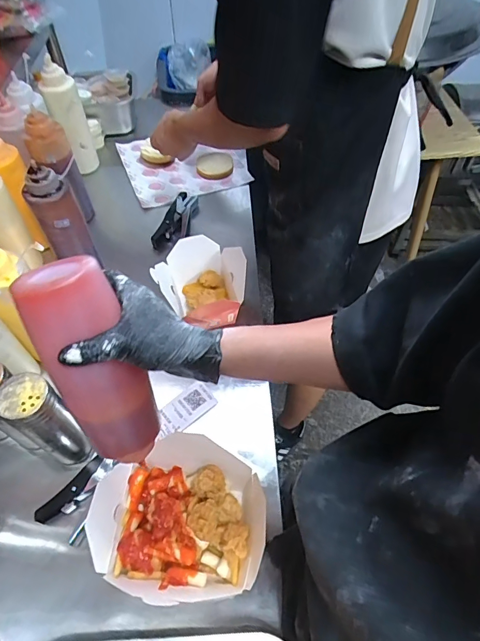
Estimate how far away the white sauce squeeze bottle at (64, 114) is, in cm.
99.4
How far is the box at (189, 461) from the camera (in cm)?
53.6
